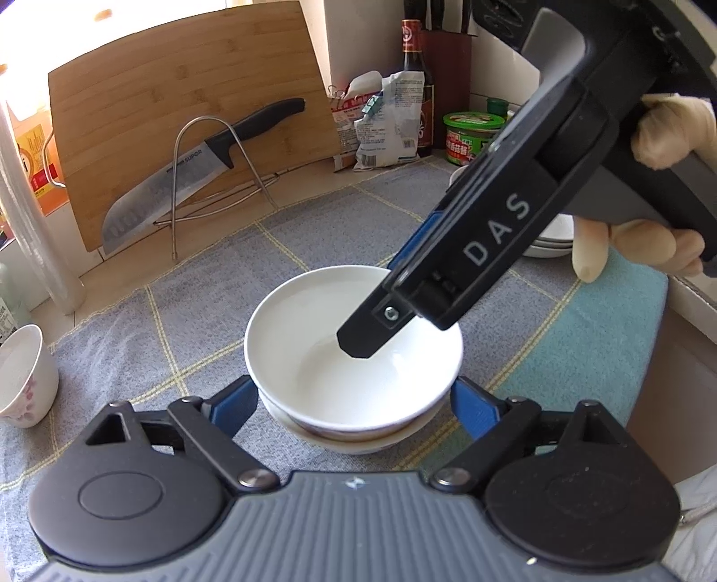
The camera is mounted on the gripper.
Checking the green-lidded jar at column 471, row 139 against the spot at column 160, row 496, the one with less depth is the spot at column 160, row 496.
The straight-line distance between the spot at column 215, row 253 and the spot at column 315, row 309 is 8.6 inches.
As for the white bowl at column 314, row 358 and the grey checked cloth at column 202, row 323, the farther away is the grey checked cloth.
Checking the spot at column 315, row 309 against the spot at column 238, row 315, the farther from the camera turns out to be the spot at column 238, row 315.
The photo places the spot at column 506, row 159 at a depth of 2.6 inches.
